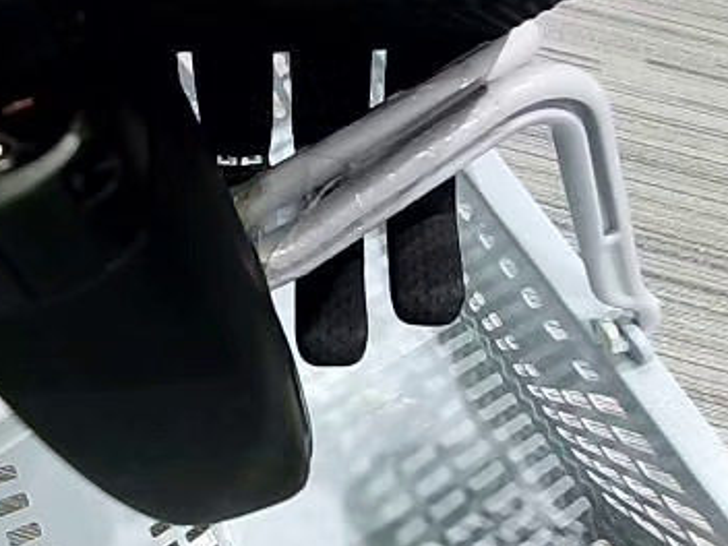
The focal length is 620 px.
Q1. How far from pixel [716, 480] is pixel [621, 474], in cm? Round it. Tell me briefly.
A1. The direct distance between pixel [621, 474] and pixel [716, 480] works out to 6 centimeters.

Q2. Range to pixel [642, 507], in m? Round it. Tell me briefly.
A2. Seen from the camera, pixel [642, 507] lies at a depth of 0.27 meters.

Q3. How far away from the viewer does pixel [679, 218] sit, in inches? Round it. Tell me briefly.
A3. Measured from the camera, pixel [679, 218] is 33 inches away.

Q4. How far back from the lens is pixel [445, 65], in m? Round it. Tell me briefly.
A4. From where the picture was taken, pixel [445, 65] is about 0.10 meters away.

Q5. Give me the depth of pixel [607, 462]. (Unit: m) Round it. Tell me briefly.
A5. The depth of pixel [607, 462] is 0.27 meters.

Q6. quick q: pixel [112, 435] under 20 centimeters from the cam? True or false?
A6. True.

